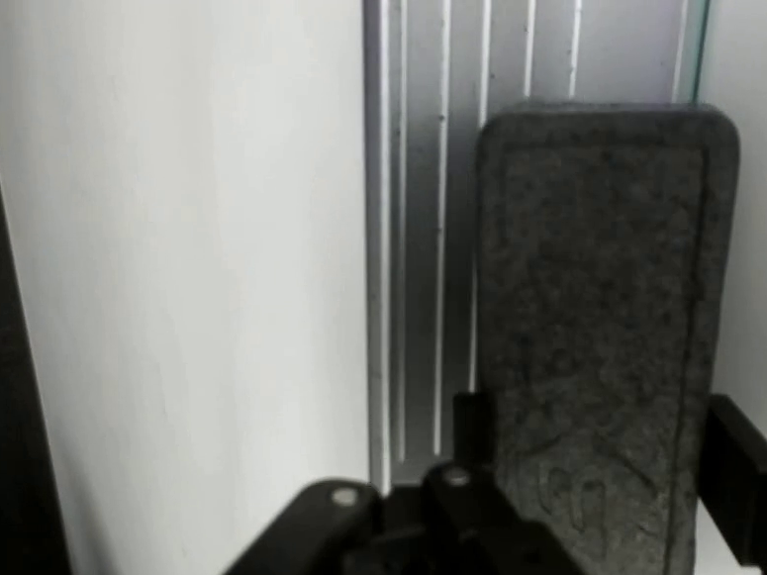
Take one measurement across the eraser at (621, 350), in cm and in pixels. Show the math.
True span ≈ 4.7 cm
Edge pixels: (476, 347), (714, 353)
Span in pixels = √((714 - 476)² + (353 - 347)²) = 238 px
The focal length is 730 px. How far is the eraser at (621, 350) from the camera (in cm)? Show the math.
Distance = focal length · true span / span in pixels = 730 · 4.7 / 238 = 14.4 cm
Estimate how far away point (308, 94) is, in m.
0.298
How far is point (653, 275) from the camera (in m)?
0.137
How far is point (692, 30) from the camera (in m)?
0.154
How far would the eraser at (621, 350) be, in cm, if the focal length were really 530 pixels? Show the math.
Distance = focal length · true span / span in pixels = 530 · 4.7 / 238 = 10.5 cm
